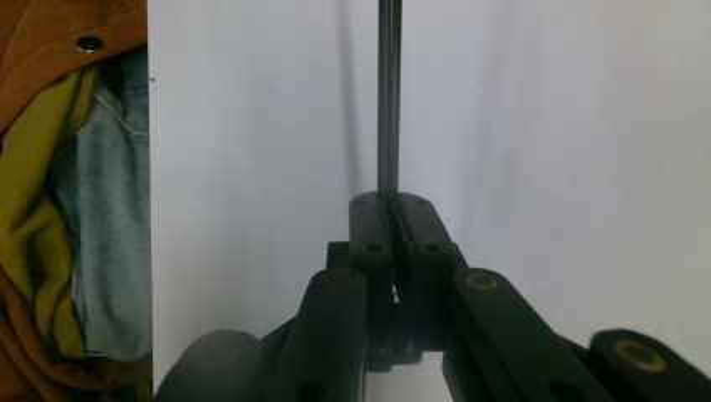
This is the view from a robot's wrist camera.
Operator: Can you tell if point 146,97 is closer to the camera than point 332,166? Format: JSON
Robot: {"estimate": false}
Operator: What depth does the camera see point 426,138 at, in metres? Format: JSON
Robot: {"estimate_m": 0.163}
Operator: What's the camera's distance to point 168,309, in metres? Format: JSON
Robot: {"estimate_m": 0.178}
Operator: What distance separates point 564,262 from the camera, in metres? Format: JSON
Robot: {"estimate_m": 0.156}
